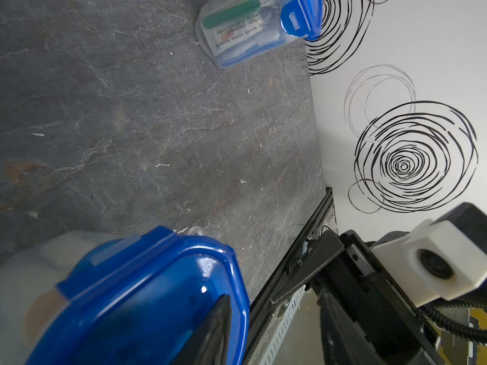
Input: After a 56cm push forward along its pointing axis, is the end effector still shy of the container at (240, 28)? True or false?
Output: false
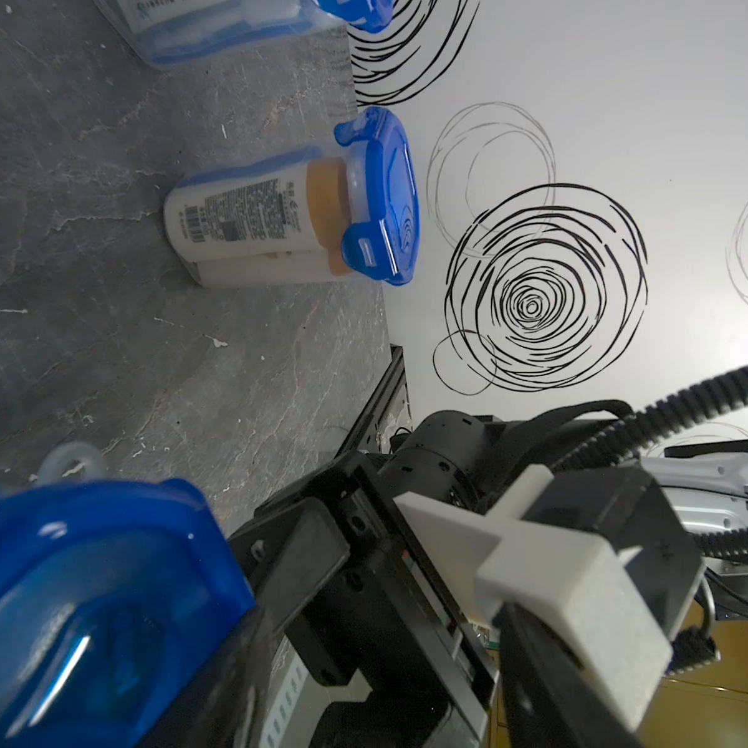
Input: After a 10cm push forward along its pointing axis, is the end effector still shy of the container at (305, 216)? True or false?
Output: true
